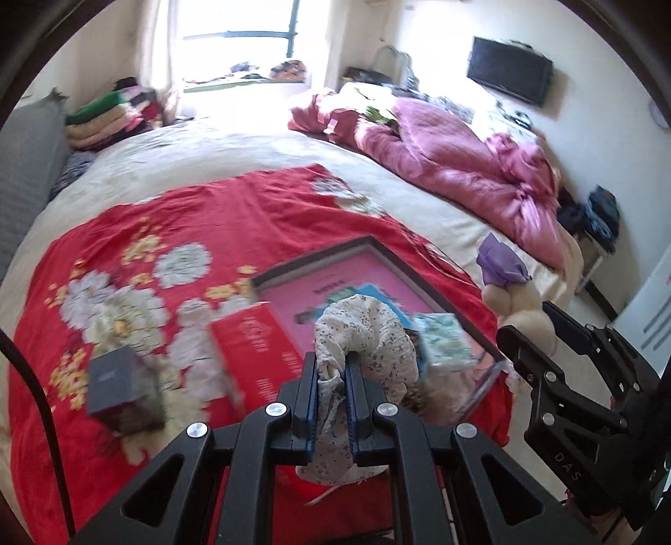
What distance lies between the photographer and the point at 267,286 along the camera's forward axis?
1.169 ft

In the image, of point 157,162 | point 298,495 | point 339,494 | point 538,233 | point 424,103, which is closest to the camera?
point 298,495

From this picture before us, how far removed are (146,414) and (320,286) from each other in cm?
29.2

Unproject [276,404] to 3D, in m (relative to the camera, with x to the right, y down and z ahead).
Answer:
(-0.019, 0.037, 0.078)

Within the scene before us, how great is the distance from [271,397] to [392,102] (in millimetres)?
1272

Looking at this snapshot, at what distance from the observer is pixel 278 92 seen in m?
2.199

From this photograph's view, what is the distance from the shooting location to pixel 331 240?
460 millimetres

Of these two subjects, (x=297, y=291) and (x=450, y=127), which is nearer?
(x=297, y=291)

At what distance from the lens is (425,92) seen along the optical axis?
2.016 metres

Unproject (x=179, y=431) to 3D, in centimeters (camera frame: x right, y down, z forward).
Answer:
(-17.1, 15.4, 21.9)

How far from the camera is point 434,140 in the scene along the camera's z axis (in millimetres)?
732

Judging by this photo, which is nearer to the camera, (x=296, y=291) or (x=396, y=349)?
(x=396, y=349)

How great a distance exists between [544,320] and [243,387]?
0.229 m

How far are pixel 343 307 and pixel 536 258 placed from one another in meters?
0.716

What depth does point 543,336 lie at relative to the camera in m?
0.125

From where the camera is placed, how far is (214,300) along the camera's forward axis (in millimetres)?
340

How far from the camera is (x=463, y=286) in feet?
1.363
